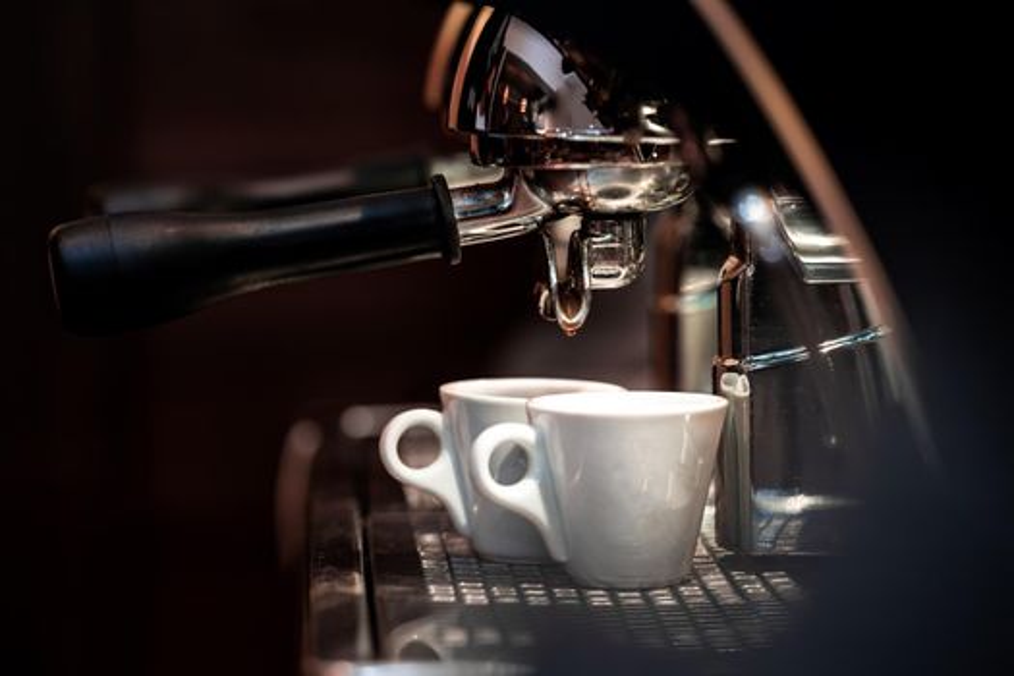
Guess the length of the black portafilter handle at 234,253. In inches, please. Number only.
5.1
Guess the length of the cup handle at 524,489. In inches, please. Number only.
2.0
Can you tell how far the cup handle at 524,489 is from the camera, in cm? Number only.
87.8
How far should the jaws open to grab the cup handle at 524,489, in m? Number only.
0.022
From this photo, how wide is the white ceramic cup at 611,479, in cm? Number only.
6.4
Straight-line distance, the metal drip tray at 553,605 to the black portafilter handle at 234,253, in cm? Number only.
15.2
